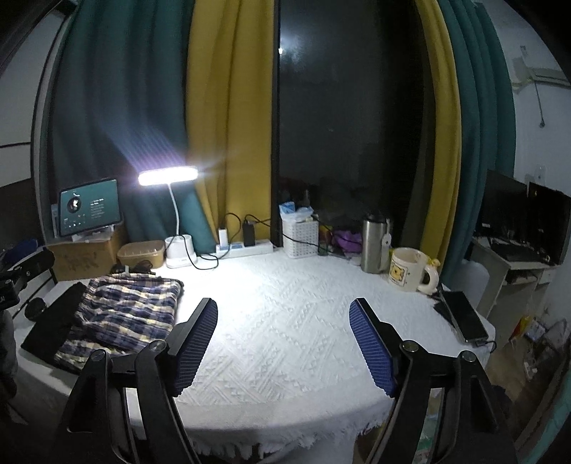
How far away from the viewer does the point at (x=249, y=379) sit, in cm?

28.9 centimetres.

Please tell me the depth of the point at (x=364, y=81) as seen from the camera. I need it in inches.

25.7 inches.

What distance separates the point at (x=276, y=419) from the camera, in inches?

8.9 inches.

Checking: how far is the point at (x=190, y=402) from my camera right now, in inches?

9.3 inches.

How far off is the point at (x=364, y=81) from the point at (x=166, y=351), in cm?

97.5 centimetres.

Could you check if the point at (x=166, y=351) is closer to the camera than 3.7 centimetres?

Nope.

